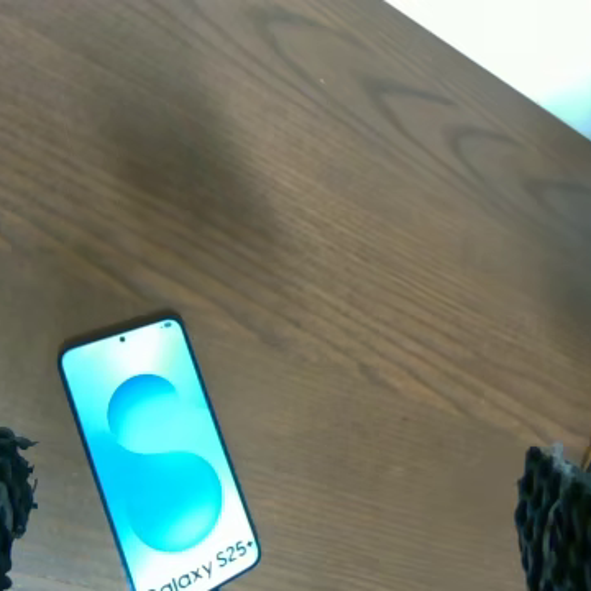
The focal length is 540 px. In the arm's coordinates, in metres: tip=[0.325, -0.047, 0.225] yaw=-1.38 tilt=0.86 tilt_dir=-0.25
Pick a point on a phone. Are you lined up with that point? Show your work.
Phone: at (148, 427)
Spot straight below the gripper: (88, 464)
Error right in the picture: about 0.029 m
Error up in the picture: about 0.021 m
Picture right, in the arm's axes = (cos(yaw), sin(yaw)) = (cos(-1.38), sin(-1.38)) = (0.190, -0.982)
Picture up, in the arm's axes = (-sin(yaw), cos(yaw)) = (0.982, 0.190)
Move = error right * picture right + error up * picture up = 0.029 * (0.190, -0.982) + 0.021 * (0.982, 0.190) = (0.026, -0.024) m
New position = tip + move = (0.325, -0.047) + (0.026, -0.024) = (0.351, -0.071) m
Length of the move = sqrt(0.026^2 + (-0.024)^2) = 0.035 m
Lined up (within 0.02 m)? 0.035 >= 0.02, so no
